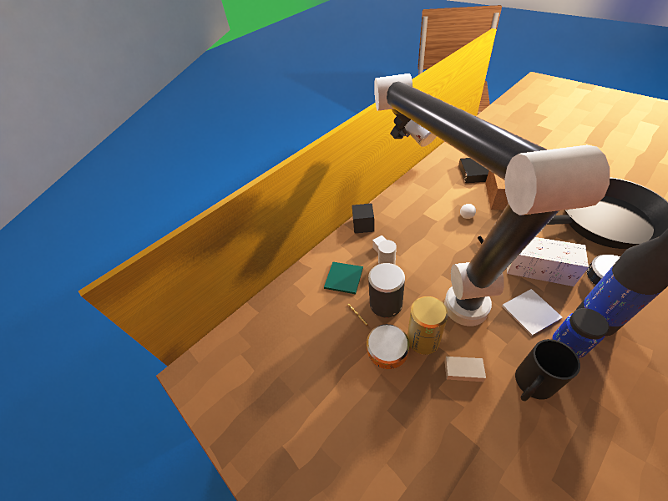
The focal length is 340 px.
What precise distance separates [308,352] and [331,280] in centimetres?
18.4

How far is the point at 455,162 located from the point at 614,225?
1.473 ft

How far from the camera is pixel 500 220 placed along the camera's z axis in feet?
1.559

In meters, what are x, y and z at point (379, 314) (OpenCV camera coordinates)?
(0.100, 0.140, 0.743)

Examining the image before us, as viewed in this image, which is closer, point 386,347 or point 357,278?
point 386,347

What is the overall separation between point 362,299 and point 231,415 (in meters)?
0.360

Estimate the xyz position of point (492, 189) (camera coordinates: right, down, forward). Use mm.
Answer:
(433, -168, 926)

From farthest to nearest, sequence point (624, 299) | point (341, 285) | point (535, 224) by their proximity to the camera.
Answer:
1. point (341, 285)
2. point (624, 299)
3. point (535, 224)

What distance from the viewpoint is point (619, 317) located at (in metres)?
0.620

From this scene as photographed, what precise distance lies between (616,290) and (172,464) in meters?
1.546

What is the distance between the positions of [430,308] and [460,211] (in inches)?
15.52

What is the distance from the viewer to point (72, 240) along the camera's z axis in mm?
2245

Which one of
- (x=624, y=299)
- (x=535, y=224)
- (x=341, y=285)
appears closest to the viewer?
(x=535, y=224)

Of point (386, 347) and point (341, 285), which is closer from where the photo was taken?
point (386, 347)

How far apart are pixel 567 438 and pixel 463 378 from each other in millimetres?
179

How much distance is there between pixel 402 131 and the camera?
970mm

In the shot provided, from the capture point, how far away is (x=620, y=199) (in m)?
0.898

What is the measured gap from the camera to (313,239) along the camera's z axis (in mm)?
1224

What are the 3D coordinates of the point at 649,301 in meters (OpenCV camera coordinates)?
(0.537, 0.086, 0.577)

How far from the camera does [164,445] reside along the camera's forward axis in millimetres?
1370

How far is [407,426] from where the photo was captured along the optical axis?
607mm

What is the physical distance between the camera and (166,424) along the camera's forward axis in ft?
4.666

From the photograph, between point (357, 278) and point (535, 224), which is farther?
point (357, 278)
